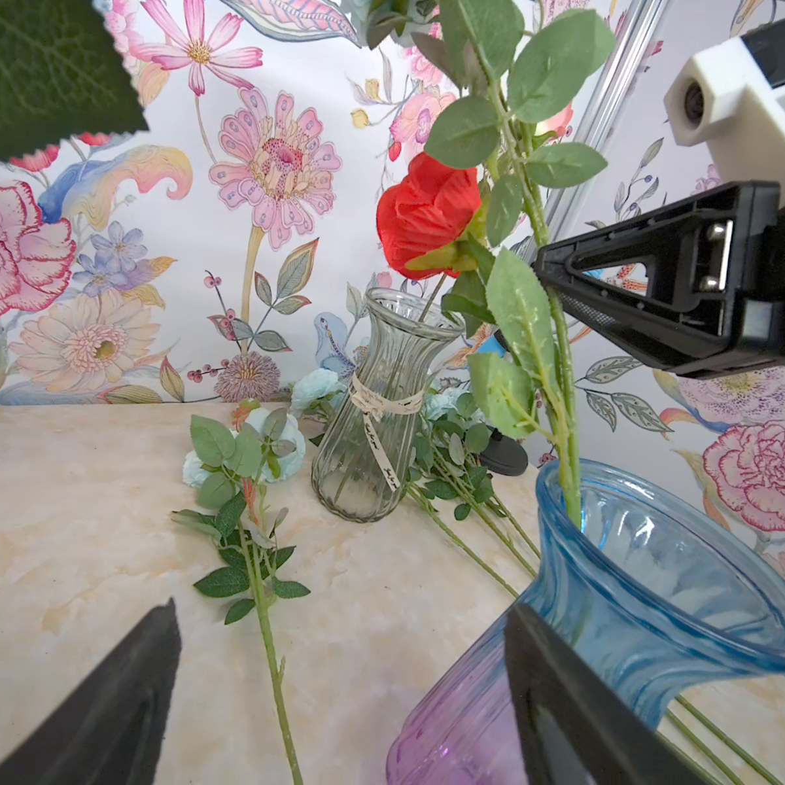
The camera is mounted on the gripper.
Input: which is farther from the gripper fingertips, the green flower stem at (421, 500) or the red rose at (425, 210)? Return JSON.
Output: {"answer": "green flower stem"}
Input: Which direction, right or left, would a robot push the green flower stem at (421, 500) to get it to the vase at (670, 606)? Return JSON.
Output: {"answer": "right"}
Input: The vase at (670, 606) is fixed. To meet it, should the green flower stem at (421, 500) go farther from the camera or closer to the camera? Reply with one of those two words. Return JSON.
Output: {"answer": "closer"}
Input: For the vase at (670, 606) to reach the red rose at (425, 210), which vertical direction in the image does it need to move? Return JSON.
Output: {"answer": "up"}
